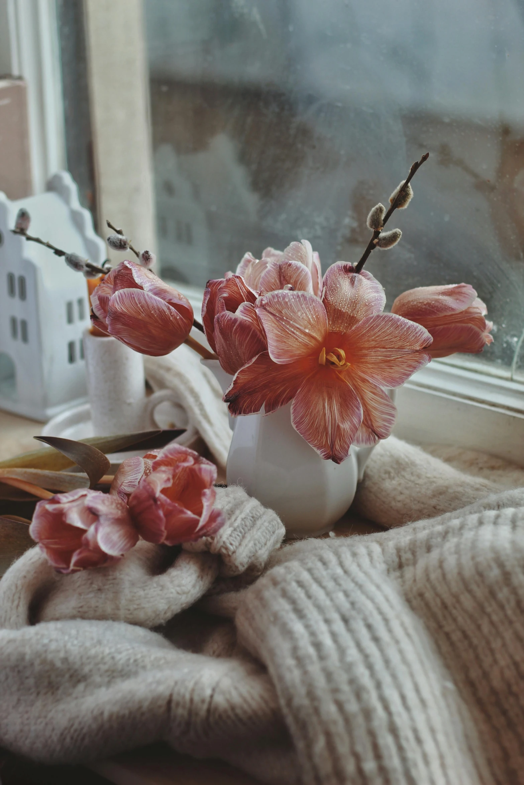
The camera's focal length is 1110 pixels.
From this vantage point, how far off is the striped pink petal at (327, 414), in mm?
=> 695
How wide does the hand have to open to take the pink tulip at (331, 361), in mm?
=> 118
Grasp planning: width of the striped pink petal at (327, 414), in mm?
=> 45
